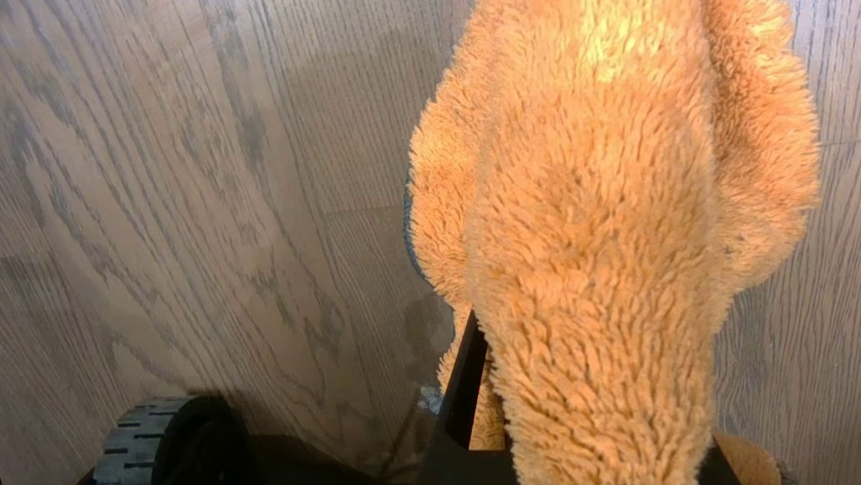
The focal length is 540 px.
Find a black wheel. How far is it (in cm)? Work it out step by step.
Pixel: (162, 422)
Endpoints: (126, 413), (175, 466)
Size in the image = sqrt((175 - 126)^2 + (466 - 413)^2) = 72 px
True size: about 6.0 cm
Distance from the camera = focal length * true size / size in the image = 540 * 6.0 / 72 = 45.0 cm
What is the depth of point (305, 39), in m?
0.415
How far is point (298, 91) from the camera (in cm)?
43.0
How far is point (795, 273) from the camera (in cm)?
48.8
